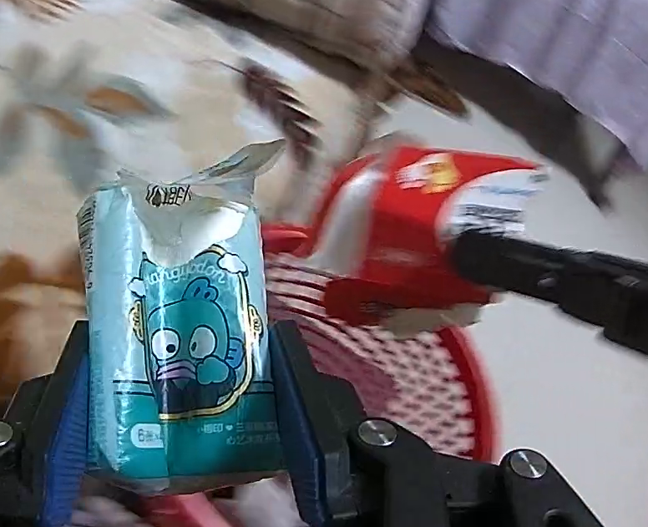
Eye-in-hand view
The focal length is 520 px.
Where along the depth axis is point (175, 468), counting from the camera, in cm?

~10 cm

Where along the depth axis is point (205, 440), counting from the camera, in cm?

~10 cm

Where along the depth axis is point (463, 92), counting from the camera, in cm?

~187 cm

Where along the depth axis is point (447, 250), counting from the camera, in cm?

~19 cm

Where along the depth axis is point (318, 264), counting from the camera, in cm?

~22 cm

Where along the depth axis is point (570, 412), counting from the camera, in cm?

~108 cm

